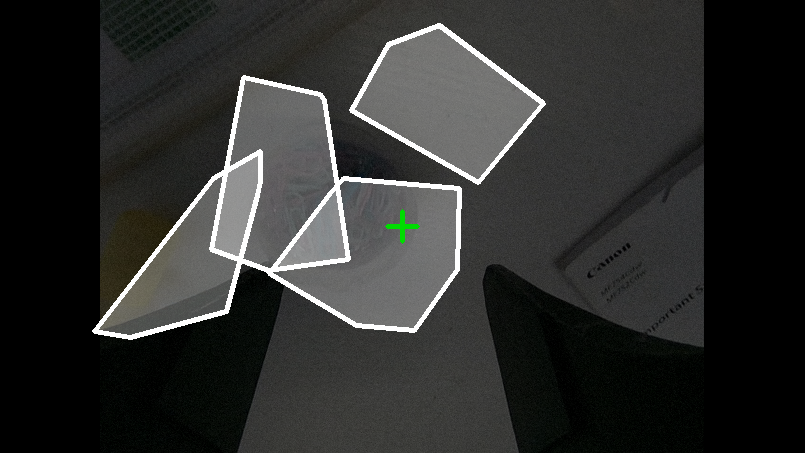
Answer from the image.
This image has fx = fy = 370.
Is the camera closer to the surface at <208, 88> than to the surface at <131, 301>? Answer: yes
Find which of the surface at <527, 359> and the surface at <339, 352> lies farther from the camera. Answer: surface at <339, 352>
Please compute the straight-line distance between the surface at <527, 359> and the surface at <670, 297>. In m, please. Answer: 0.202
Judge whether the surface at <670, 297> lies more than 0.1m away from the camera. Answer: yes
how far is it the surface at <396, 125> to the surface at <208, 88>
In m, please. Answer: 0.079
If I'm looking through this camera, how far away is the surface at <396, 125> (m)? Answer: 0.170
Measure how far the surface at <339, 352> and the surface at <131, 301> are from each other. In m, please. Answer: 0.107
